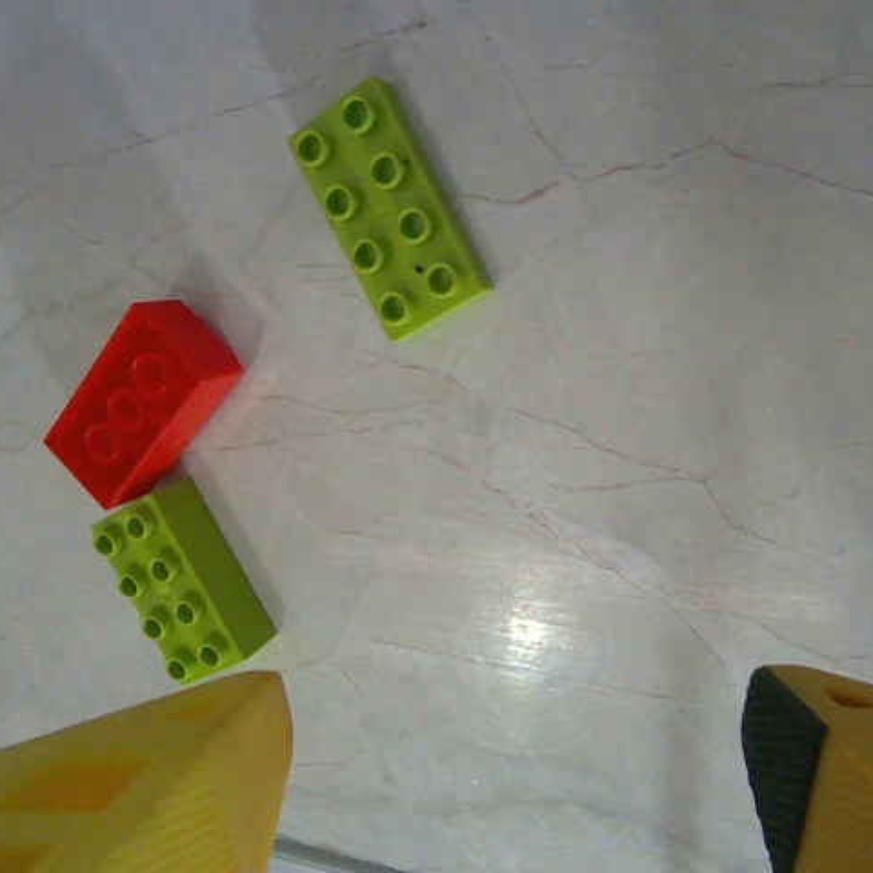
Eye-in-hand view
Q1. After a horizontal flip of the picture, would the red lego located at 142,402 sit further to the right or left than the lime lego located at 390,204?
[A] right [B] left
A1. A

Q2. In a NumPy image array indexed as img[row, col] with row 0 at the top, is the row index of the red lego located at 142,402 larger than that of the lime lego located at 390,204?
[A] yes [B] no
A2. A

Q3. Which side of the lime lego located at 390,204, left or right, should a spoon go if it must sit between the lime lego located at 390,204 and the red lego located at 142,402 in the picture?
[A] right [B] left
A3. B

